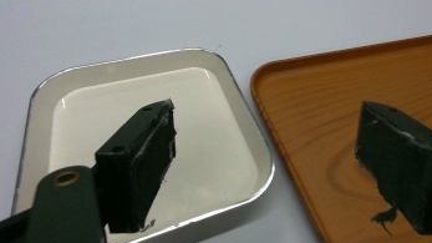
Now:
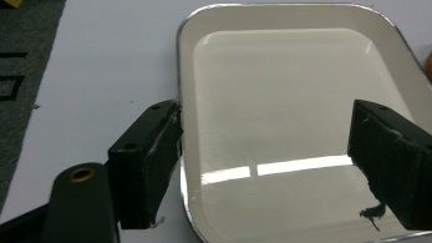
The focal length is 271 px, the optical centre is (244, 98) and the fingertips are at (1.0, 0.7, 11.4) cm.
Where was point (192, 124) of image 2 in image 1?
[37, 174]
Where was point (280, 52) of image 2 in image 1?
[134, 96]
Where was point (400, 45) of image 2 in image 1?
[227, 74]
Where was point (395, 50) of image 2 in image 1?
[226, 78]
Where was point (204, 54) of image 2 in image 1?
[64, 109]
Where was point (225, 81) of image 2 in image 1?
[81, 128]
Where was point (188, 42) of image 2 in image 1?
[45, 103]
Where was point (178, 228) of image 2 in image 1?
out of view
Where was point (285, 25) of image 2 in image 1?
[139, 74]
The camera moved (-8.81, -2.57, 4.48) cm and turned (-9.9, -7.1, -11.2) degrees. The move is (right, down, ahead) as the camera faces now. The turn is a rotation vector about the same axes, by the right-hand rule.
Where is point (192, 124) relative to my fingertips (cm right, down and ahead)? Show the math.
In image 1: (37, 174)
Lens distortion: small
With the camera's turn undone = (37, 174) rotated by (9.9, 7.1, 11.2) degrees = (84, 88)
Disparity in x = 84 - 192 = -108 px
Pixels from centre = 84 - 244 = -160 px
Depth = (focal length · move right - pixels from centre · move ahead) / disparity = (271 · (-8.81) - (-160) · 4.48) / (-108) = (-2387.51 - (-716.8)) / (-108) = -1670.71 / (-108) = 15.5 cm
Right of the camera = (x - centre x) · depth / focal length = (192 - 244) · 15.5 / 271 = -3.0 cm
Down from the camera = (y - centre y) · depth / focal length = (124 - 98) · 15.5 / 271 = 1.5 cm
Offset = (right, down, depth) - fingertips = (-3.0, 1.5, 15.5) - (1.0, 0.7, 11.4) = (-4.0, 0.8, 4.1) cm
Would the fingertips close on that exact spot? no
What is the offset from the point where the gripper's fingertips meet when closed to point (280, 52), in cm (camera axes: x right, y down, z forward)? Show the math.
In image 1: (134, 96)
Lens distortion: small
With the camera's turn undone = (134, 96) rotated by (9.9, 7.1, 11.2) degrees = (176, 32)
Disparity in x = 176 - 280 = -104 px
Pixels from centre = 176 - 244 = -68 px
Depth = (focal length · move right - pixels from centre · move ahead) / disparity = (271 · (-8.81) - (-68) · 4.48) / (-104) = (-2387.51 - (-304.64)) / (-104) = -2082.87 / (-104) = 20.0 cm
Right of the camera = (x - centre x) · depth / focal length = (280 - 244) · 20.0 / 271 = 2.7 cm
Down from the camera = (y - centre y) · depth / focal length = (52 - 98) · 20.0 / 271 = -3.4 cm
Offset = (right, down, depth) - fingertips = (2.7, -3.4, 20.0) - (1.0, 0.7, 11.4) = (1.7, -4.1, 8.6) cm
Would the fingertips close on that exact spot? no
